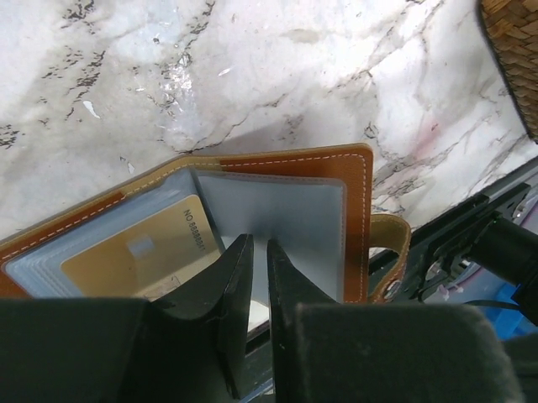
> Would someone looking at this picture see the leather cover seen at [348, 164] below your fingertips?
no
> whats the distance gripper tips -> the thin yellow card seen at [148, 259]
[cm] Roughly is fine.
5 cm
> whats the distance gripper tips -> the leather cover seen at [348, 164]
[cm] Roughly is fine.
6 cm
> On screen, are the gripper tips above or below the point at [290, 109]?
below
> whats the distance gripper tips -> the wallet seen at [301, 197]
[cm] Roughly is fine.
4 cm
